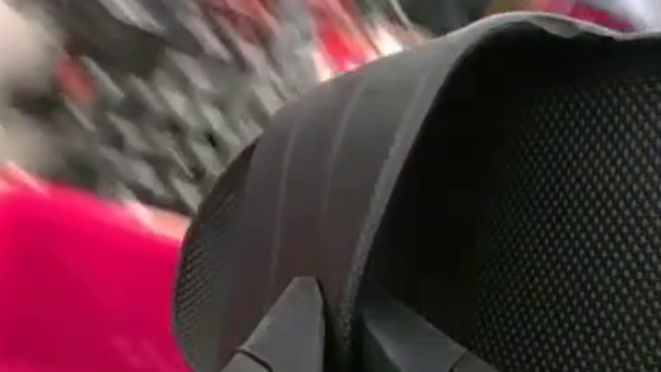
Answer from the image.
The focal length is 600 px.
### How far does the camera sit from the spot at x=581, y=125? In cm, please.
14.7

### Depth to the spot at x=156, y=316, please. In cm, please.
55.3

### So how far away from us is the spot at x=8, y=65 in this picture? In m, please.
2.975

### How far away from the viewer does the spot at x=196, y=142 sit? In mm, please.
2489

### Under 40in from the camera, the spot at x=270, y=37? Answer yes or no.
No

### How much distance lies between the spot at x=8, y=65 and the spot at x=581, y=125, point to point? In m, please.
3.382

